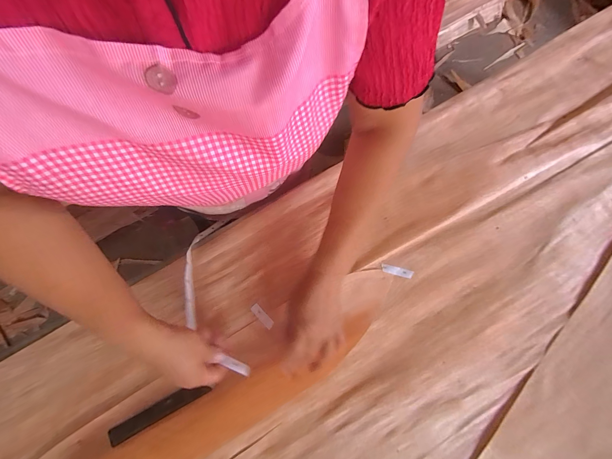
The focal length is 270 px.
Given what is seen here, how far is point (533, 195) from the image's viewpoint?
0.469 metres

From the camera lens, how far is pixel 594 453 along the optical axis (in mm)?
386

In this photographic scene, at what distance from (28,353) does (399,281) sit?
595 millimetres

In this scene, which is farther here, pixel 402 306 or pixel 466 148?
pixel 466 148

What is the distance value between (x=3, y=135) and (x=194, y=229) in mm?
1272

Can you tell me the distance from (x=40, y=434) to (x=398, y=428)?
0.518m

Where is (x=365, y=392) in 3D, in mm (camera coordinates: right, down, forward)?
(87, 238, 395)

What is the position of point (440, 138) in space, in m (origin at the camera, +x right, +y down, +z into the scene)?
(0.261, -0.175, 0.522)

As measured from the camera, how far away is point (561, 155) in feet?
1.591

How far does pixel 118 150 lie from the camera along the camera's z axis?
0.650 ft

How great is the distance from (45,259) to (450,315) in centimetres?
50.9

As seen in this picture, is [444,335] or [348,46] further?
[444,335]

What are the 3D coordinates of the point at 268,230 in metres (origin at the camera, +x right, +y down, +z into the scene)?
(-0.066, 0.002, 0.474)

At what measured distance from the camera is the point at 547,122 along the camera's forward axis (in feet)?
1.674

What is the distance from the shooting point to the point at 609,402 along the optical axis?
393mm

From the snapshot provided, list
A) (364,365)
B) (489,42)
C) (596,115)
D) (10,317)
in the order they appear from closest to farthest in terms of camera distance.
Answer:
(364,365) < (596,115) < (10,317) < (489,42)

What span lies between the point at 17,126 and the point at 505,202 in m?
0.611

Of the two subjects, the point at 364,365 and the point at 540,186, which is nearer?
the point at 364,365

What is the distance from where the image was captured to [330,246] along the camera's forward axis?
0.353 m

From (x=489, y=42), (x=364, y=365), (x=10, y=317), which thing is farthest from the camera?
(x=489, y=42)

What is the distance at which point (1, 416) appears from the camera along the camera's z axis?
15.58 inches

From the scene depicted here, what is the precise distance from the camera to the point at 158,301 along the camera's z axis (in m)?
0.419

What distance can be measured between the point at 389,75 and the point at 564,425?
0.540 m
